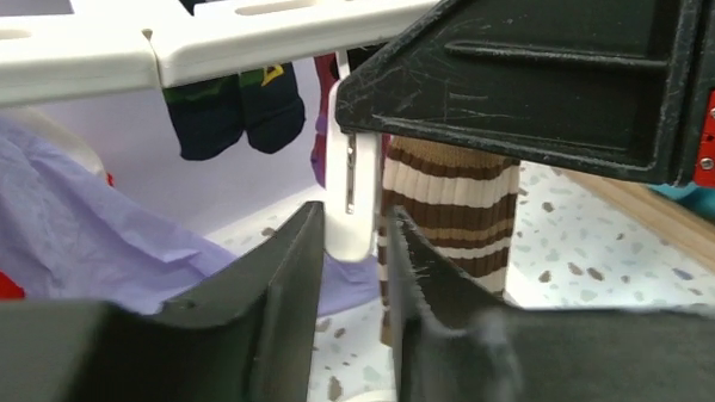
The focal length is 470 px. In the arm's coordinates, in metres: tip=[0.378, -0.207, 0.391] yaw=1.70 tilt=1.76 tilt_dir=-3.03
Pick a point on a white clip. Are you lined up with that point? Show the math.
White clip: at (352, 156)
Going straight down, the gripper lands at: (354, 214)
Error right in the image ≈ 0.002 m
Error up in the image ≈ 0.000 m
Image right, in the arm's axes = (cos(yaw), sin(yaw)) = (cos(1.70), sin(1.70)) = (-0.129, 0.992)
Image up, in the arm's axes = (-sin(yaw), cos(yaw)) = (-0.992, -0.129)
Move = error right · image right + error up · image up = 0.002 · (-0.129, 0.992) + 0.000 · (-0.992, -0.129) = (0.000, 0.002) m
New position = tip + move = (0.378, -0.207) + (0.000, 0.002) = (0.378, -0.205) m
Length of the move = √(0.000² + 0.002²) = 0.002 m
Lined up (within 0.02 m)? 0.002 < 0.02, so yes
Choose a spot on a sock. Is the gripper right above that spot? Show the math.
Sock: at (270, 98)
Going straight down, the gripper lands at: (354, 214)
Error right in the image ≈ -0.101 m
Error up in the image ≈ 0.274 m
Image right, in the arm's axes = (cos(yaw), sin(yaw)) = (cos(1.70), sin(1.70)) = (-0.129, 0.992)
Image up, in the arm's axes = (-sin(yaw), cos(yaw)) = (-0.992, -0.129)
Move = error right · image right + error up · image up = -0.101 · (-0.129, 0.992) + 0.274 · (-0.992, -0.129) = (-0.259, -0.136) m
New position = tip + move = (0.378, -0.207) + (-0.259, -0.136) = (0.119, -0.343) m
Length of the move = √((-0.259)² + (-0.136)²) = 0.293 m
Lined up (within 0.02 m)? 0.293 ≥ 0.02, so no
